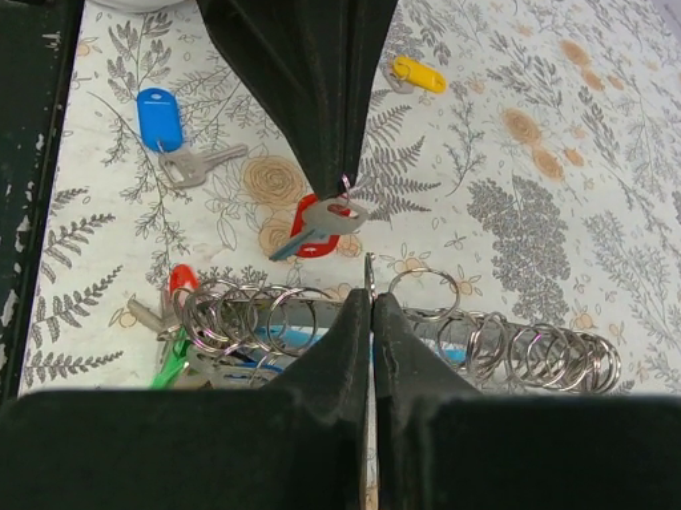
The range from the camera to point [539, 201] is 39.0 centimetres.
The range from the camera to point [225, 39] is 18.6 centimetres.
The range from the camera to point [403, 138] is 36.9 centimetres.
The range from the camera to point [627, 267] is 38.8 centimetres.
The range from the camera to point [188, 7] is 35.8 centimetres.
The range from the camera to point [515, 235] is 36.1 centimetres.
